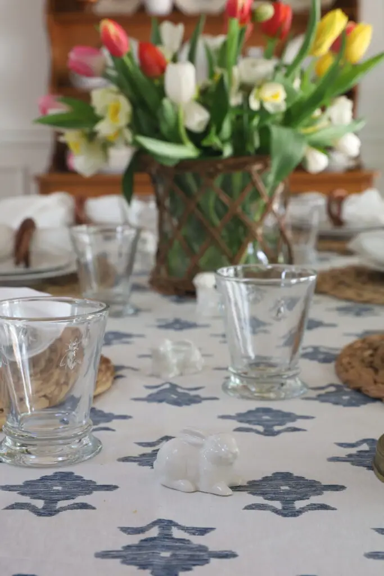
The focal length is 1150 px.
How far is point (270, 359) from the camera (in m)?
0.968
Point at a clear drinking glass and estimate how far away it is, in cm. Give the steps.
Pixel: (265, 328)
Edges: (263, 399), (267, 265)
Span in pixels = sqrt((267 - 263)^2 + (399 - 265)^2) = 134 px
Actual span: about 11.2 cm
Distance = focal length * actual span / span in pixels = 1150 * 11.2 / 134 = 96.1 cm
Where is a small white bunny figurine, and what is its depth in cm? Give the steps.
Pixel: (198, 463)
Edges: (155, 462), (234, 463)
Span in pixels = sqrt((234 - 155)^2 + (463 - 462)^2) = 79 px
Actual span: about 5.4 cm
Distance = focal length * actual span / span in pixels = 1150 * 5.4 / 79 = 78.6 cm
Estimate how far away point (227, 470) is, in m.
0.797
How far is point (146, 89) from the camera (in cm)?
131.4
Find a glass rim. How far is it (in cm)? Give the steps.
Pixel: (269, 281)
Edges: (215, 273), (316, 274)
Span in pixels = sqrt((316 - 215)^2 + (274 - 273)^2) = 101 px
Actual span: about 8.8 cm
Distance = focal length * actual span / span in pixels = 1150 * 8.8 / 101 = 100.2 cm
